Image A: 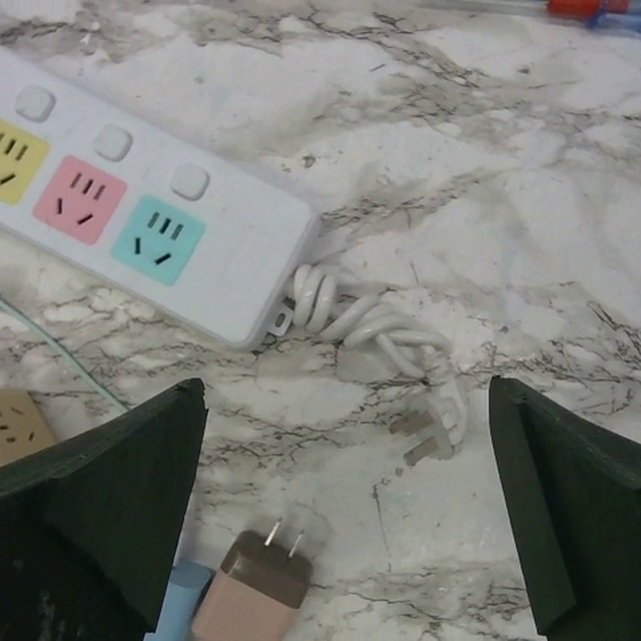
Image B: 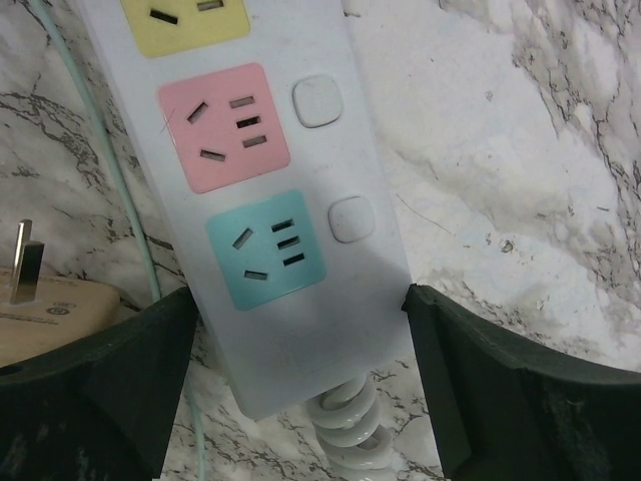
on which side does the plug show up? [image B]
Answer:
left
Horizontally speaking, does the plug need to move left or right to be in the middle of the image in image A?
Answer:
left
